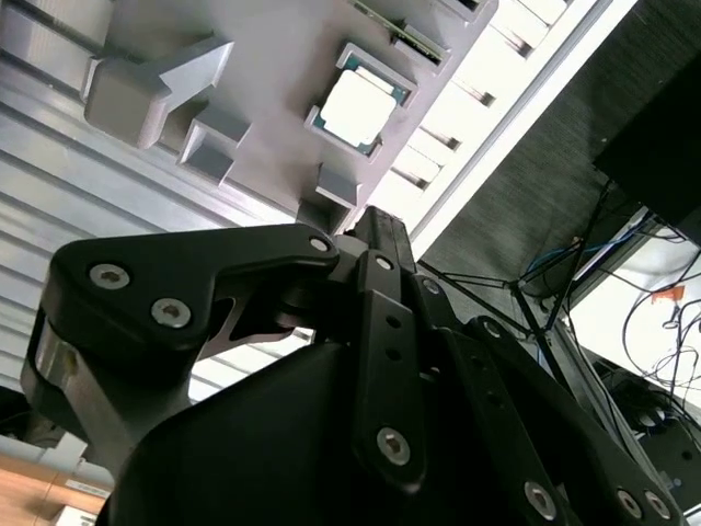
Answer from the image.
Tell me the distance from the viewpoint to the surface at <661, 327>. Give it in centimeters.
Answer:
136.1 cm
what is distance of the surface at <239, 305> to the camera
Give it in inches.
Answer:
3.9 in
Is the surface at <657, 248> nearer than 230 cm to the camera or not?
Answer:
yes
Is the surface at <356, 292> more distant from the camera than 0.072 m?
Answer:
yes
